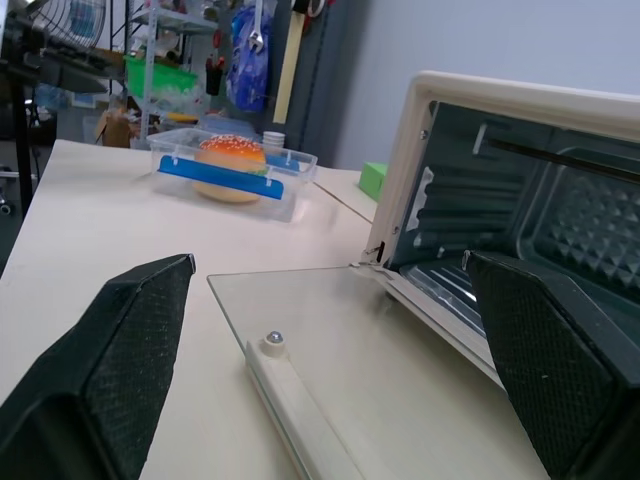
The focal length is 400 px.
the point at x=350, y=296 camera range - 35.4 centimeters.
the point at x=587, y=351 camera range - 6.0 centimeters.
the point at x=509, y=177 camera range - 38.2 centimeters.
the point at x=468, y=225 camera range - 37.2 centimeters.
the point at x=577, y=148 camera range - 36.9 centimeters.
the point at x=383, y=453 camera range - 20.3 centimeters.
